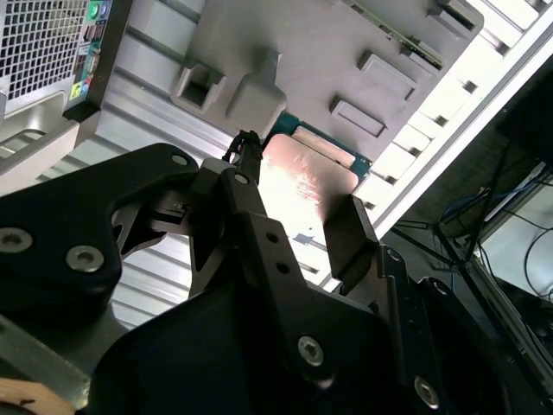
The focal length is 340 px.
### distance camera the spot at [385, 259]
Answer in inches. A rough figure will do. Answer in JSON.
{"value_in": 4}

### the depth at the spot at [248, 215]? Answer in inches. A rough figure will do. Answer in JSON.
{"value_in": 4}

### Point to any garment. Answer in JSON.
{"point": null}

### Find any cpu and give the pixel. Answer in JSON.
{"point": [304, 193]}

